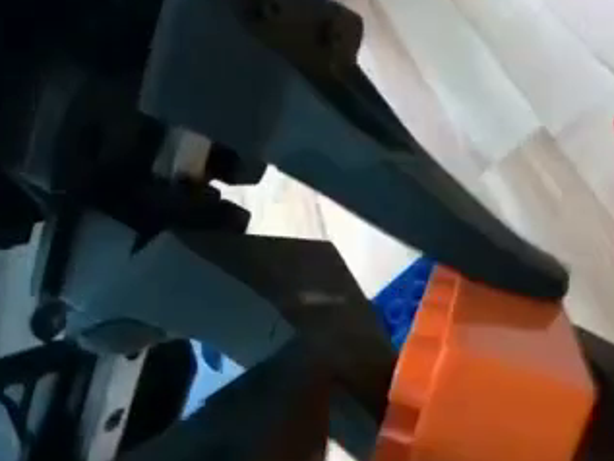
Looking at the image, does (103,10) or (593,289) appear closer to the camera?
(103,10)

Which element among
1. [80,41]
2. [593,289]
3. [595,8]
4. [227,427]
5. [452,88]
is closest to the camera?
[227,427]

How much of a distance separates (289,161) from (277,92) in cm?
1.3

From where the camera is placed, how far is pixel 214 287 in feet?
0.422

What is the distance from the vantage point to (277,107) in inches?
4.43

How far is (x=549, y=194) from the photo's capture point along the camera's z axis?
31.4 centimetres

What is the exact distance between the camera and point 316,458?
0.299ft

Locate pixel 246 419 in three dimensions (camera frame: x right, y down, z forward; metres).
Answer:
(-0.007, 0.021, 0.072)

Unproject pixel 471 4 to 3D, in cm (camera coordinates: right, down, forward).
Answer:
(11.3, -15.5, 42.3)

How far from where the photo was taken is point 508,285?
0.102 meters

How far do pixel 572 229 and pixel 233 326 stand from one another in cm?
22.3

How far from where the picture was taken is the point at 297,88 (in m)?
0.110

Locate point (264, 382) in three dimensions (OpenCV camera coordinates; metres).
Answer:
(-0.005, 0.020, 0.082)

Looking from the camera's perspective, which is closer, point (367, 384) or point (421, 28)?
point (367, 384)

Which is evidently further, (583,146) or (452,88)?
(452,88)

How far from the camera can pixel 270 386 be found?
8.0cm

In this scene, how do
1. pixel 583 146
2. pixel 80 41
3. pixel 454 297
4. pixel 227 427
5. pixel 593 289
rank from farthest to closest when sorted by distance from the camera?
pixel 583 146 → pixel 593 289 → pixel 80 41 → pixel 454 297 → pixel 227 427

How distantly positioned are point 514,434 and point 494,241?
35 mm

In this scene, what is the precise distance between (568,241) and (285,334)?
0.220 m

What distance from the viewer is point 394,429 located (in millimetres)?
84

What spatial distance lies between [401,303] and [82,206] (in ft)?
0.696

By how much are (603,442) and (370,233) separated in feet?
1.049

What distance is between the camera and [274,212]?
1.609 ft
